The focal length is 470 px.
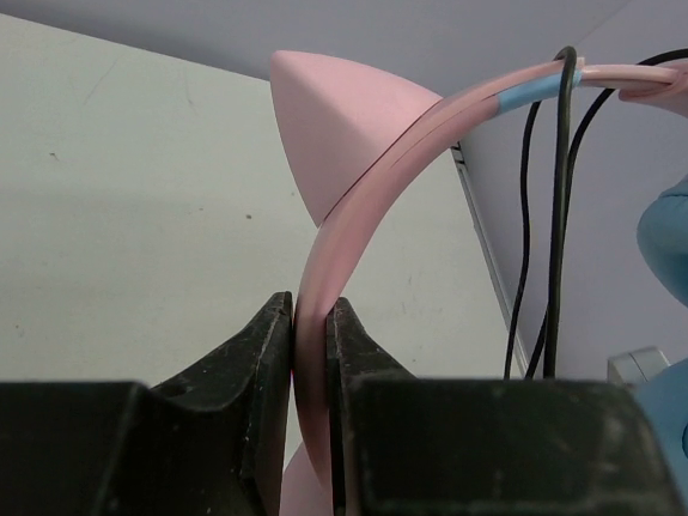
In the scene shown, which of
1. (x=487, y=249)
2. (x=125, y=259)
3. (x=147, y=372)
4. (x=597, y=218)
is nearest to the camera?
(x=147, y=372)

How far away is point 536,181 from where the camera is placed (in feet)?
2.481

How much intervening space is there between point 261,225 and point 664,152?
520 millimetres

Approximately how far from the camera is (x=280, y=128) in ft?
0.435

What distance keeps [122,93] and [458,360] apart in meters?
0.526

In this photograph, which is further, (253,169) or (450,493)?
(253,169)

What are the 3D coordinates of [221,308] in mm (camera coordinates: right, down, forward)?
(-126, 52, 483)

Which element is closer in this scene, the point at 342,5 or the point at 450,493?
the point at 450,493

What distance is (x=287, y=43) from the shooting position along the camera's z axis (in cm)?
60.4

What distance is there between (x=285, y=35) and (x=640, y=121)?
1.585ft

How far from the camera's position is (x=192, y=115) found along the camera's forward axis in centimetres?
55.7

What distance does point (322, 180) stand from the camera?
12.7 centimetres

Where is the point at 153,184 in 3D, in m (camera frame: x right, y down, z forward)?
(-0.204, -0.078, 0.496)

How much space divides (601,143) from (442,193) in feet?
0.763

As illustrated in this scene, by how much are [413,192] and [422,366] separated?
0.876 ft

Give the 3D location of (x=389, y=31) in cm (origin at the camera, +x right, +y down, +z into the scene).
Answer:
(6.0, -29.9, 61.7)

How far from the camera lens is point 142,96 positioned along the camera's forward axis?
53.1cm

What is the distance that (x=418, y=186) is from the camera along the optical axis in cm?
72.7

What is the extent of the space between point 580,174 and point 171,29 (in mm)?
593

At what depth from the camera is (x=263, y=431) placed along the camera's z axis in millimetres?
88

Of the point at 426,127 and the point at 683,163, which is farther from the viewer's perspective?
the point at 683,163

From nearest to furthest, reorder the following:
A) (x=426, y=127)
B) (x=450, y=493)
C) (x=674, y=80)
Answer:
(x=450, y=493)
(x=426, y=127)
(x=674, y=80)

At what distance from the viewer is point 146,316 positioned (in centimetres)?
44.0
